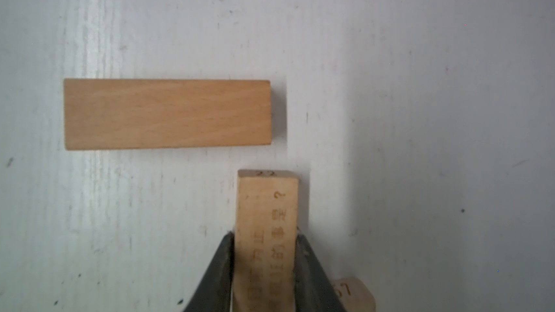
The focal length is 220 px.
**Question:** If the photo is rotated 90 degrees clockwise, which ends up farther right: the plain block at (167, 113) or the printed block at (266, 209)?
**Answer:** the plain block

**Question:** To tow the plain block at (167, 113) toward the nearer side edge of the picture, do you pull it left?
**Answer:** yes

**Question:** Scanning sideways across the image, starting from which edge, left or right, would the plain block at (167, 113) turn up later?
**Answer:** right

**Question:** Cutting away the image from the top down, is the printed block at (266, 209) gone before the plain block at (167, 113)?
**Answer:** no

